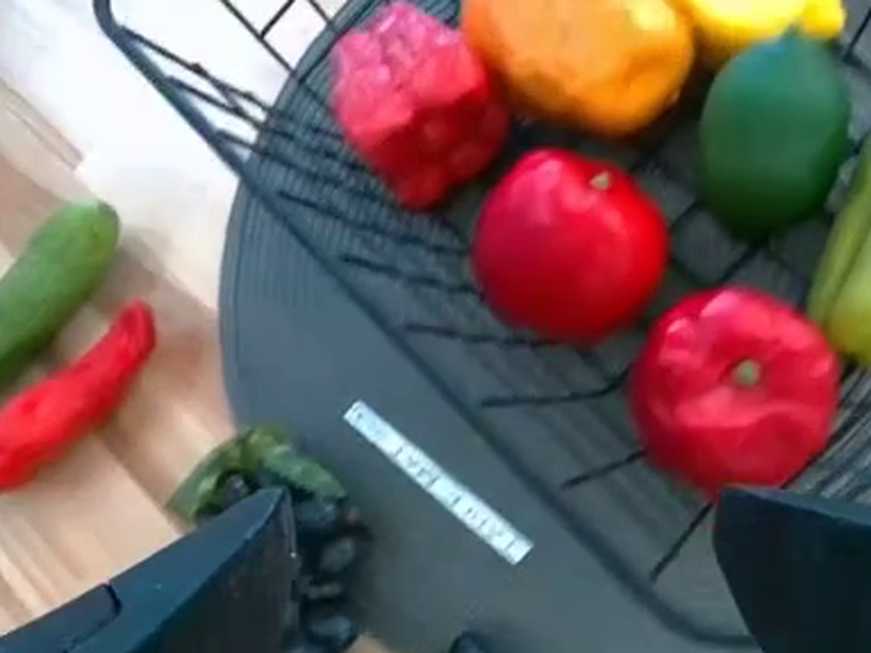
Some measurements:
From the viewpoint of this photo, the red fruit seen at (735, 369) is 22.4 cm away.
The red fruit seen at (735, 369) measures 6.1 cm across.
